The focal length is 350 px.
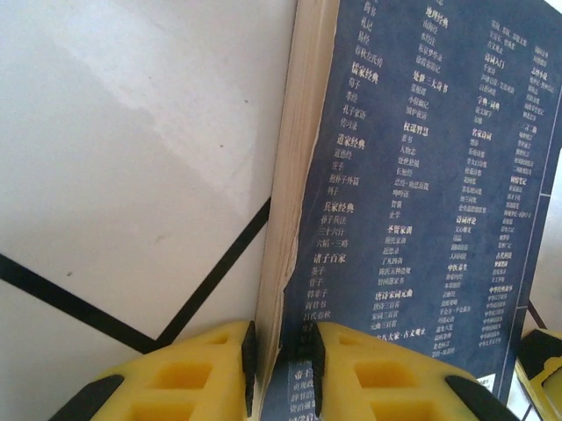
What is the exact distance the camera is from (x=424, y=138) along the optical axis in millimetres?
103

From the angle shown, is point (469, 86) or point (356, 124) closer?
point (356, 124)

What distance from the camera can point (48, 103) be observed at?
6.5 cm

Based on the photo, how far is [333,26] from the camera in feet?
0.27

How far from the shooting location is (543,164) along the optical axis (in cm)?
14.0

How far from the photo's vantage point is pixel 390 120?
0.10m

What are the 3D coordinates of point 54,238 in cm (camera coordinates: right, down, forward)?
(-4.5, 0.5, 6.9)

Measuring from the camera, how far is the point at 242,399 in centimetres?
6.8

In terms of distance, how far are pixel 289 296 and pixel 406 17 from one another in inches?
3.18

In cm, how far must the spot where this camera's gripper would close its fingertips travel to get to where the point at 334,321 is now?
1.4

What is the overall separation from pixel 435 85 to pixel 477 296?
7.9 cm

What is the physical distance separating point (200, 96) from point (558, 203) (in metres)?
0.18

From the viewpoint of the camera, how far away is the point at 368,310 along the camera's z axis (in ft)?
0.33

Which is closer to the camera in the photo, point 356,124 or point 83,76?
point 83,76

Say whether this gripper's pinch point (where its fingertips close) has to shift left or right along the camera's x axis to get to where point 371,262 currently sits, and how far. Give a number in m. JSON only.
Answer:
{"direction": "right", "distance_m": 0.025}

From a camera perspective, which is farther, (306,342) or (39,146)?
(306,342)

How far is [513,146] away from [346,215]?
8.1 centimetres

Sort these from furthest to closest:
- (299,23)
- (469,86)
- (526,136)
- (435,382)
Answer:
(526,136), (469,86), (299,23), (435,382)

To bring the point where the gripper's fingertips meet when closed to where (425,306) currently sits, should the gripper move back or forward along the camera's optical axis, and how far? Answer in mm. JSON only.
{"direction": "forward", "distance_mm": 20}

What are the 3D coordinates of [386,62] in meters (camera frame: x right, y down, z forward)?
(0.029, -0.040, 0.092)

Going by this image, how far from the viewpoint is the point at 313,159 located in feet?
0.28

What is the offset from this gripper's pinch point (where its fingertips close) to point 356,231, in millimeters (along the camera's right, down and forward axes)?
(20, -29, 1)

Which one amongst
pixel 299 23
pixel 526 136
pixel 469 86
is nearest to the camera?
pixel 299 23

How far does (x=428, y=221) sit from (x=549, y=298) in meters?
0.12

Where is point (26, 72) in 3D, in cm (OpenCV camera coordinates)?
(-4.6, -2.6, 6.3)

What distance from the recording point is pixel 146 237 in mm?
77

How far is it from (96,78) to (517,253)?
0.517 feet
